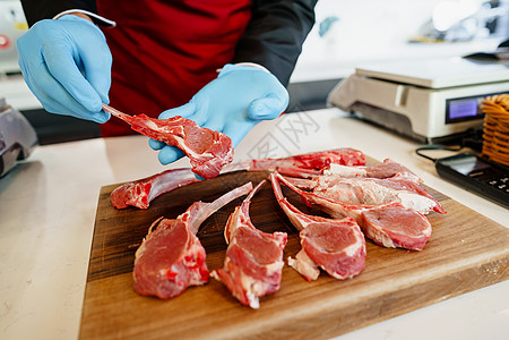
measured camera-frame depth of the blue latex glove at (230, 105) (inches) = 20
